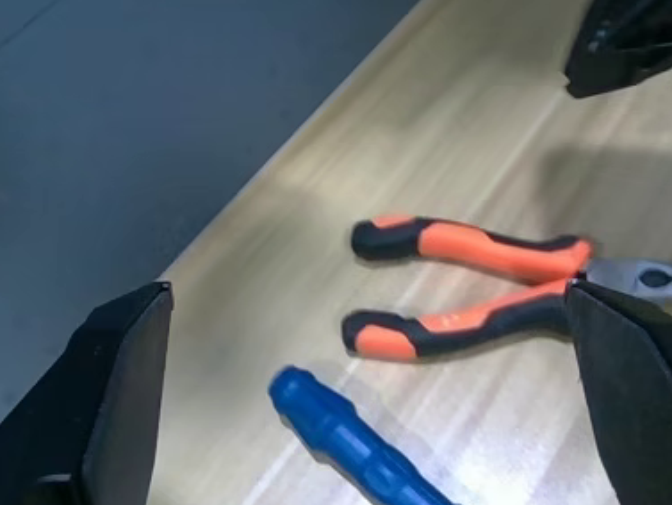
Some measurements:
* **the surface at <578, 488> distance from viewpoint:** 0.235 m
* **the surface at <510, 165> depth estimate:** 0.319 m
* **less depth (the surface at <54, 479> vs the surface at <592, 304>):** the surface at <54, 479>
